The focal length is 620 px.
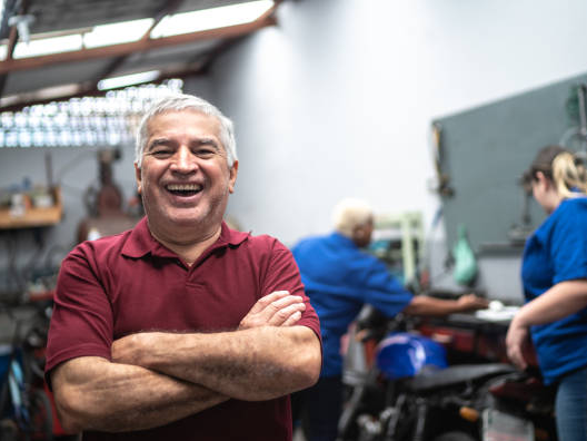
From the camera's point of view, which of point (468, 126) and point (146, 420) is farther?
point (468, 126)

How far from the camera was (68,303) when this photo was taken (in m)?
1.36

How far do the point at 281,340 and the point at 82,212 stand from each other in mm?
7896

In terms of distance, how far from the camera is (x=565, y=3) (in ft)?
12.2

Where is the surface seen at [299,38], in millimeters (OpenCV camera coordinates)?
(67, -1987, 6791)

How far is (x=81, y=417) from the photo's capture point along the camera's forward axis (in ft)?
4.11

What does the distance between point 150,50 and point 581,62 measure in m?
4.83

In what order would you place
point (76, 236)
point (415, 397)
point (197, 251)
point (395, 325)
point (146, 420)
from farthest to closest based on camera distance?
point (76, 236) → point (395, 325) → point (415, 397) → point (197, 251) → point (146, 420)

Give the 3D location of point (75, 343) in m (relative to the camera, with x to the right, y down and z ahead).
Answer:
(-0.46, 0.26, 1.30)

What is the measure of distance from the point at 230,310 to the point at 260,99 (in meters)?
6.66

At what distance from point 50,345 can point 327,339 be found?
1942mm

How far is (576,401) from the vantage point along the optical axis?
207cm

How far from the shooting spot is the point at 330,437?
3.18 meters

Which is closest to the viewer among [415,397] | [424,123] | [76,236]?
[415,397]

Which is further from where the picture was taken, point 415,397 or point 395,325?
point 395,325

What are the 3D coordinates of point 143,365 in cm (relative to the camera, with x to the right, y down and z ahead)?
(-31, 30, 128)

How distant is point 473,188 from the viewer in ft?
15.1

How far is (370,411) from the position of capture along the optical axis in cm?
409

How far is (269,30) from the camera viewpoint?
24.3 feet

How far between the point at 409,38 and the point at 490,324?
2583mm

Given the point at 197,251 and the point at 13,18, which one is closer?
the point at 197,251

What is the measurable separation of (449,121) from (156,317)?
12.6 feet

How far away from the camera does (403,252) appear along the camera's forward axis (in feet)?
17.4
